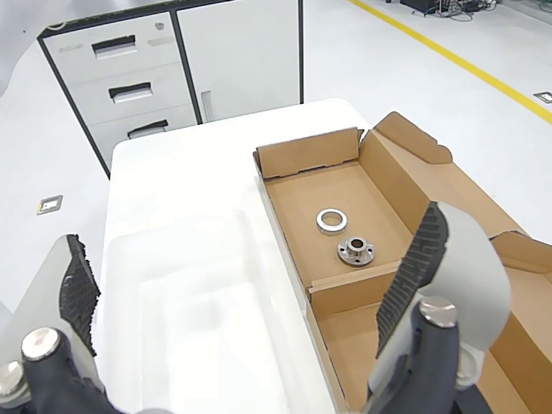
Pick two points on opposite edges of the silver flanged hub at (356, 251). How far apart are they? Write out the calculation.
Physical size ~ 5.6 cm
Edge pixels: (337, 251), (374, 251)
Apparent size = 374 - 337 = 37 px
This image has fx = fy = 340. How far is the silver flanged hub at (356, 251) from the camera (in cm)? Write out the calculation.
Distance = focal length * physical size / apparent size = 340 * 5.6 / 37 = 51.5 cm
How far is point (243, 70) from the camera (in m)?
1.075
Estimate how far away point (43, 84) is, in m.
2.912
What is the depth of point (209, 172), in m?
0.718
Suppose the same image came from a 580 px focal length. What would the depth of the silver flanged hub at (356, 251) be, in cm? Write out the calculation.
Distance = focal length * physical size / apparent size = 580 * 5.6 / 37 = 87.8 cm
